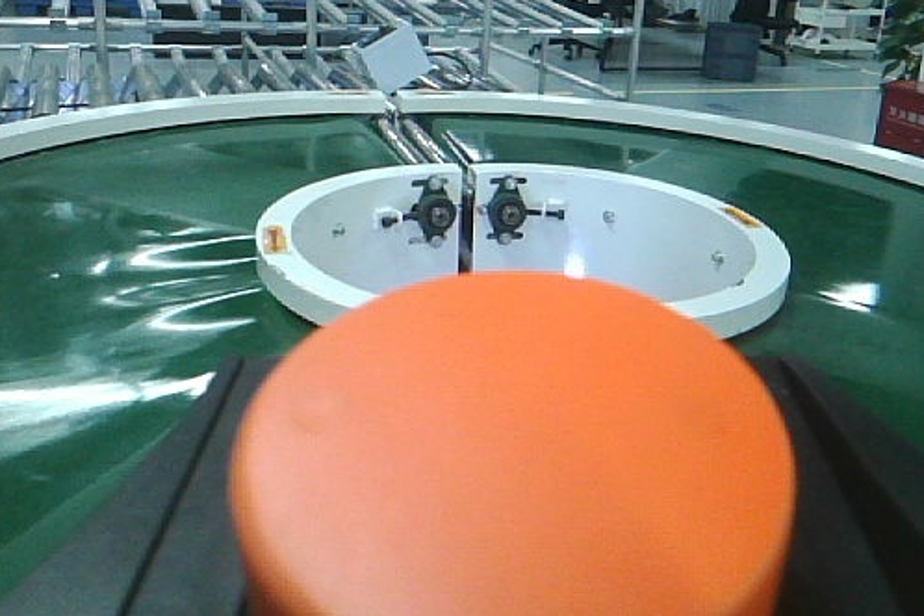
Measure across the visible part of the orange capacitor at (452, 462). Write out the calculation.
Actual size ≈ 5.1 cm
Endpoints: (232, 462), (793, 462)
Size in pixels = 793 − 232 = 561 px
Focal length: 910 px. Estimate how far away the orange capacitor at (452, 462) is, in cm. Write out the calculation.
Distance = focal length × actual size / size in pixels = 910 × 5.1 / 561 = 8.3 cm
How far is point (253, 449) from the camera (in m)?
0.081
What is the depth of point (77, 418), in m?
0.724
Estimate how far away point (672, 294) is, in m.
1.285
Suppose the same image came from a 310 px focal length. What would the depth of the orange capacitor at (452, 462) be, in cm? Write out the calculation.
Distance = focal length × actual size / size in pixels = 310 × 5.1 / 561 = 2.8 cm
